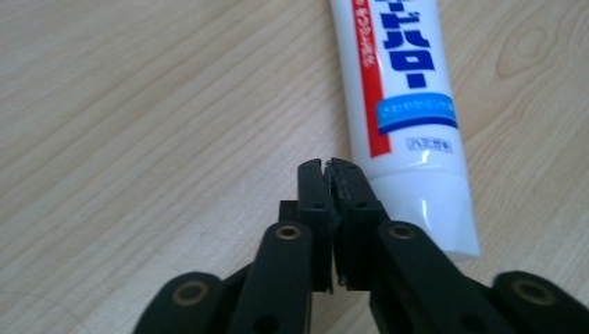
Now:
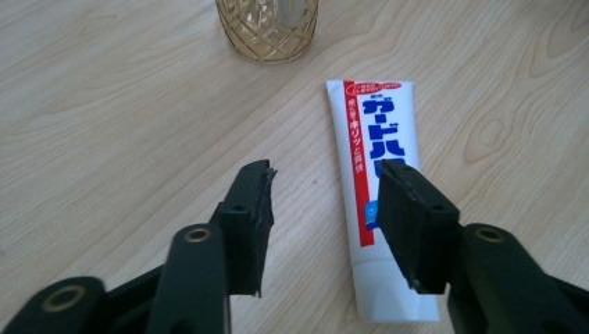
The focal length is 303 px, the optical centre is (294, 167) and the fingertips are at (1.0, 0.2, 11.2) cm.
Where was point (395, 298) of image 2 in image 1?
[420, 218]
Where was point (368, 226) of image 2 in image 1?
[382, 129]
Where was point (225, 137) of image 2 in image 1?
[192, 37]
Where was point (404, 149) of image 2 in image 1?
[429, 41]
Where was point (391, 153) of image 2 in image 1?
[411, 44]
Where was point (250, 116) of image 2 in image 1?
[226, 13]
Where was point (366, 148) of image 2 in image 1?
[377, 37]
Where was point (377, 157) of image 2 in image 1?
[391, 48]
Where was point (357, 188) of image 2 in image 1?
[366, 85]
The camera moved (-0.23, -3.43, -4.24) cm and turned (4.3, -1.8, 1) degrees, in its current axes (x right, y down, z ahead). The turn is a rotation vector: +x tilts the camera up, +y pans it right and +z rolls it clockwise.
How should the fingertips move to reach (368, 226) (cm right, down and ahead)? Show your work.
Same point in image 1: (382, 129)
Lens distortion: small
Corrected for the turn = (382, 129) rotated by (-4.3, 1.8, -1) degrees = (391, 150)
Shift in y = 150 - 226 = -76 px
Pixels from centre = 150 - 167 = -17 px
Depth = (focal length × move down - pixels from centre × move ahead) / shift = (303 × (-3.43) - (-17) × (-4.24)) / (-76) = (-1039.29 - 72.08) / (-76) = -1111.37 / (-76) = 14.6 cm
Right of the camera = (x - centre x) × depth / focal length = (368 - 294) × 14.6 / 303 = 3.6 cm
Down from the camera = (y - centre y) × depth / focal length = (226 - 167) × 14.6 / 303 = 2.8 cm
Offset = (right, down, depth) - fingertips = (3.6, 2.8, 14.6) - (1.0, 0.2, 11.2) = (2.6, 2.6, 3.4) cm
If I closed now, would that point be between the fingertips? no
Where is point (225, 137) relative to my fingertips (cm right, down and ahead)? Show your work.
Same point in image 1: (192, 37)
Lens distortion: small
Corrected for the turn = (192, 37) rotated by (-4.3, 1.8, -1) degrees = (203, 66)
Shift in y = 66 - 137 = -71 px
Pixels from centre = 66 - 167 = -101 px
Depth = (focal length × move down - pixels from centre × move ahead) / shift = (303 × (-3.43) - (-101) × (-4.24)) / (-71) = (-1039.29 - 428.24) / (-71) = -1467.53 / (-71) = 20.7 cm
Right of the camera = (x - centre x) × depth / focal length = (225 - 294) × 20.7 / 303 = -4.7 cm
Down from the camera = (y - centre y) × depth / focal length = (137 - 167) × 20.7 / 303 = -2.0 cm
Offset = (right, down, depth) - fingertips = (-4.7, -2.0, 20.7) - (1.0, 0.2, 11.2) = (-5.7, -2.2, 9.5) cm
If I closed now, would that point be between the fingertips? no
